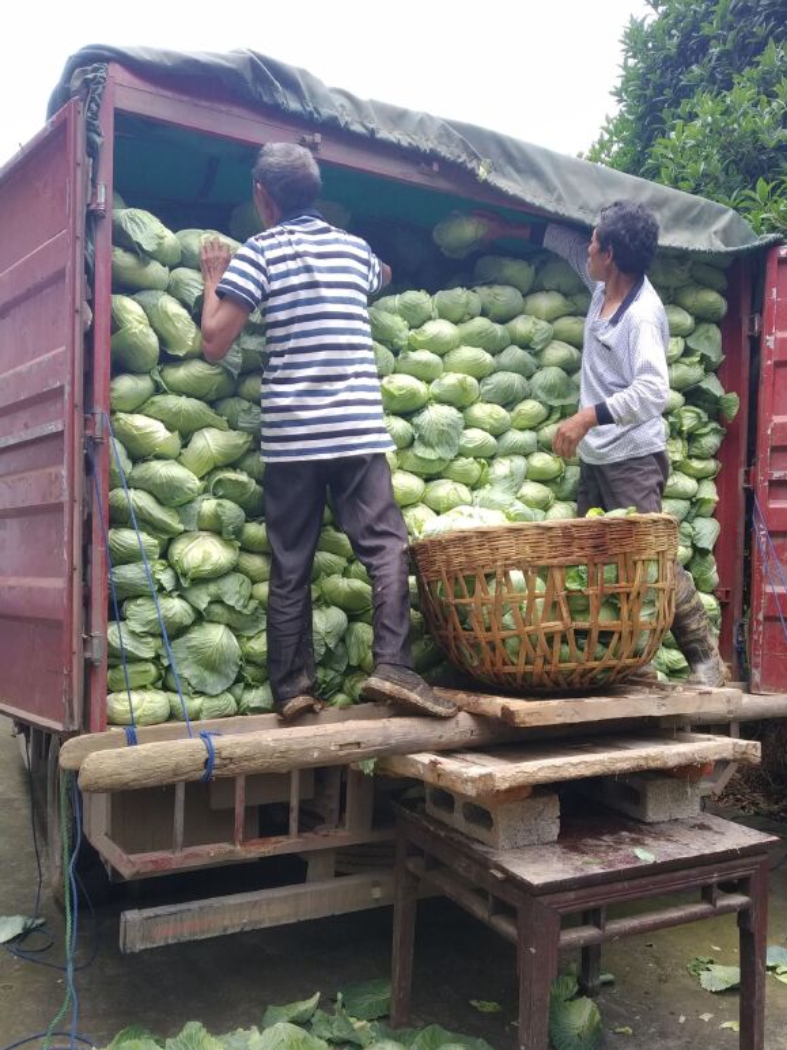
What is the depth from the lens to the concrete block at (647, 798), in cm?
318.0
